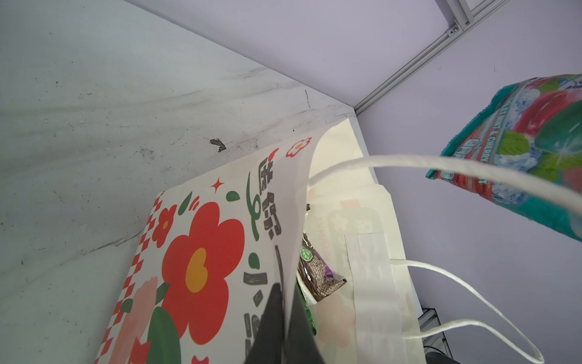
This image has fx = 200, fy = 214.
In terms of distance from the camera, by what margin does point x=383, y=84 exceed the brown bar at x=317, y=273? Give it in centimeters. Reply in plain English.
Relative to the brown bar at x=317, y=273, point x=383, y=84 is further back by 54cm.
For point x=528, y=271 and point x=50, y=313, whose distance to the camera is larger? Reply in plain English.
As for point x=528, y=271 and point x=50, y=313, the farther away is point x=528, y=271.
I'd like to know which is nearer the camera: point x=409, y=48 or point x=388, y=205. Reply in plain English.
Of point x=409, y=48 and point x=388, y=205, the one in front from the camera's view is point x=388, y=205.
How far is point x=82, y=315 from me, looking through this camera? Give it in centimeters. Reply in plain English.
The camera sees point x=82, y=315 at a depth of 23cm.
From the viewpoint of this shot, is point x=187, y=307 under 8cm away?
nope
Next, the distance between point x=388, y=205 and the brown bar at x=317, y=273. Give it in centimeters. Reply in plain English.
The distance of point x=388, y=205 from the brown bar at x=317, y=273 is about 11cm.
